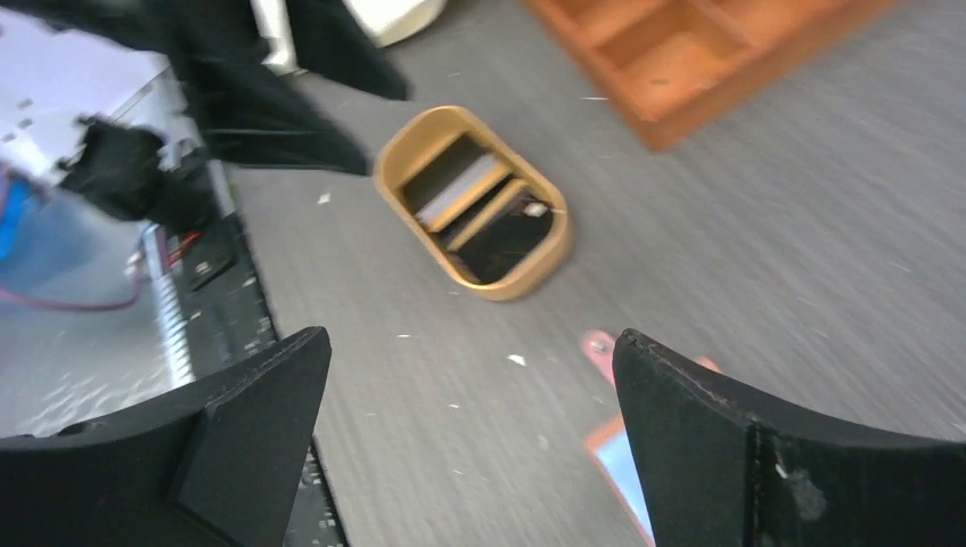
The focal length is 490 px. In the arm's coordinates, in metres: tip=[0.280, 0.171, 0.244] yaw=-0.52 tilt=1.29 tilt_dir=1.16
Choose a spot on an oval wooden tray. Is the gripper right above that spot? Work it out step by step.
Oval wooden tray: at (427, 136)
Where the gripper would land: (583, 422)
Gap right in the picture ≈ -0.116 m
Gap up in the picture ≈ 0.255 m
Picture right, in the arm's axes = (cos(yaw), sin(yaw)) = (cos(-0.52), sin(-0.52)) = (0.868, -0.497)
Picture up, in the arm's axes = (-sin(yaw), cos(yaw)) = (0.497, 0.868)
Move = gap right × picture right + gap up × picture up = -0.116 × (0.868, -0.497) + 0.255 × (0.497, 0.868) = (0.026, 0.279) m
Target = tip + move = (0.280, 0.171) + (0.026, 0.279) = (0.306, 0.450) m
Distance to move = √(0.026² + 0.279²) = 0.280 m
Lined up (within 0.02 m)? 0.280 ≥ 0.02, so no
